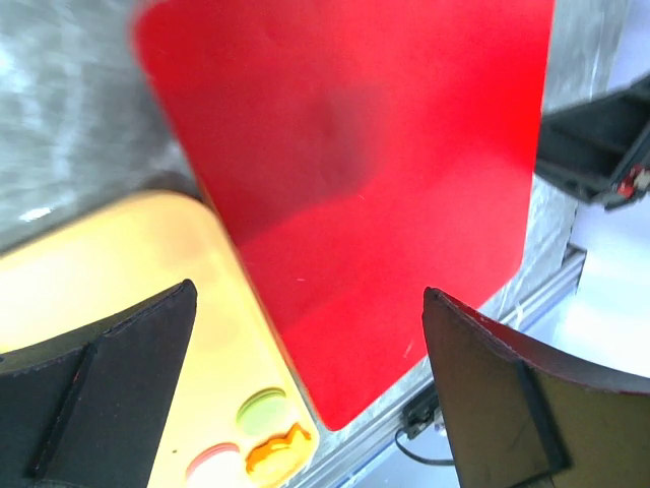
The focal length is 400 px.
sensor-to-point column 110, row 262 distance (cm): 19.9
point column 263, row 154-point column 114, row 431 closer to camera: point column 114, row 431
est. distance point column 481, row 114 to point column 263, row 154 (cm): 12.9
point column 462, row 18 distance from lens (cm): 17.7
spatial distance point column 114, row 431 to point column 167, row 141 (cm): 14.1
